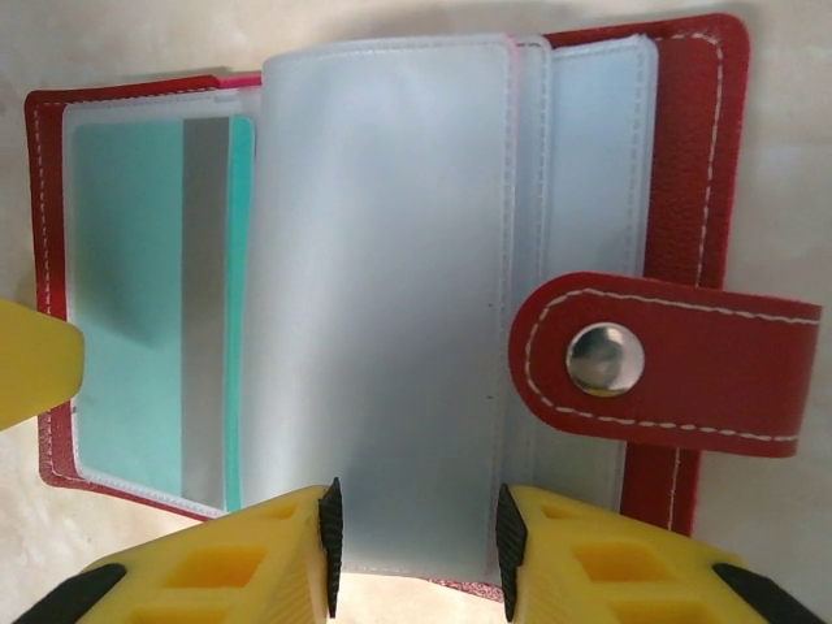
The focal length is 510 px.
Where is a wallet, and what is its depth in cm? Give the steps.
Location: (333, 263)
Edge pixels: (403, 38), (444, 578)
Apparent span = sqrt((444 - 403)^2 + (578 - 38)^2) = 542 px
Physical span ≈ 9.4 cm
Depth = focal length * physical span / apparent span = 510 * 9.4 / 542 = 8.8 cm
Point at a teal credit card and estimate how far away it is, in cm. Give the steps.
Location: (157, 220)
Edge pixels: (149, 489), (162, 121)
Apparent span = sqrt((162 - 149)^2 + (489 - 121)^2) = 368 px
Physical span ≈ 8.5 cm
Depth = focal length * physical span / apparent span = 510 * 8.5 / 368 = 11.8 cm
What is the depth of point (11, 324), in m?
0.092
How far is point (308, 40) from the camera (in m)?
0.107
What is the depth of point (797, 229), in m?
0.078
